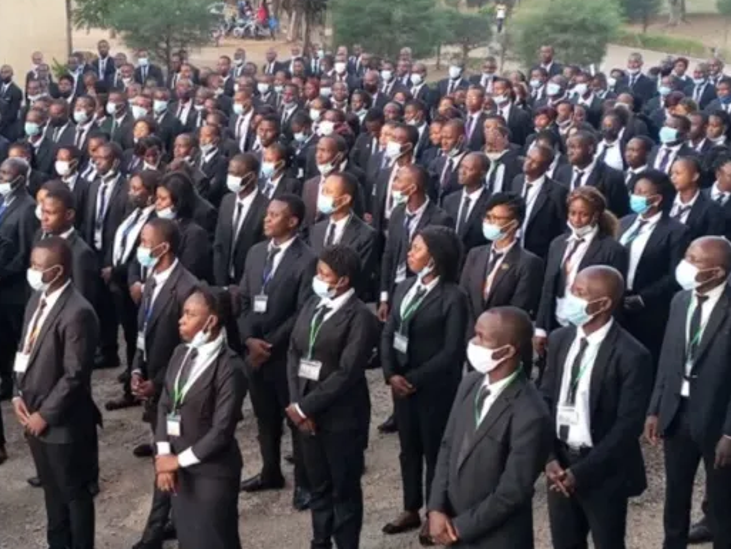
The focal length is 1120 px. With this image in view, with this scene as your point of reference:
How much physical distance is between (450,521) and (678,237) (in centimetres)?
360

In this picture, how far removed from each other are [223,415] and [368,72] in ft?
43.0

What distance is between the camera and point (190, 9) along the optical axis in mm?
26931

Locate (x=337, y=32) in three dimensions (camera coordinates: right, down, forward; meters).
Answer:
(-0.75, -6.34, 29.38)

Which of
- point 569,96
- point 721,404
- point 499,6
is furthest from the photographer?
point 499,6

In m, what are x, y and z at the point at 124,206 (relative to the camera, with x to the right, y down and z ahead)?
(-1.93, -0.55, 9.03)

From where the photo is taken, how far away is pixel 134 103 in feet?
44.2

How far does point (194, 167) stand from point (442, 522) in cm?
616

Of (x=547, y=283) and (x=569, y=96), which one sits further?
(x=569, y=96)

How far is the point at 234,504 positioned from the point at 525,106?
1128 cm

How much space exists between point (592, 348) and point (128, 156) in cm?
695

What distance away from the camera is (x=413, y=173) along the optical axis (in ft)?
25.4

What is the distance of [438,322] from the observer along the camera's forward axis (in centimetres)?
601

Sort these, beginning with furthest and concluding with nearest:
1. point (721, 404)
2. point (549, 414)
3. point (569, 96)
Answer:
point (569, 96) > point (721, 404) > point (549, 414)

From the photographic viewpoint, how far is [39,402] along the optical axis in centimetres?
575

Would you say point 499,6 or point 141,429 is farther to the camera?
point 499,6

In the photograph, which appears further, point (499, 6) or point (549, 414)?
point (499, 6)

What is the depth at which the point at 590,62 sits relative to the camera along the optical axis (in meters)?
28.8

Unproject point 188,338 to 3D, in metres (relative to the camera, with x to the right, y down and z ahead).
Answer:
(-0.83, 0.30, 5.25)

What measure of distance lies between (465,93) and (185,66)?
5.39 meters

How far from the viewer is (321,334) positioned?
574 cm

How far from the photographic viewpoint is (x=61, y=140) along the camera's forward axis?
1233 cm

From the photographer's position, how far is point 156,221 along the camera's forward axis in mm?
6382
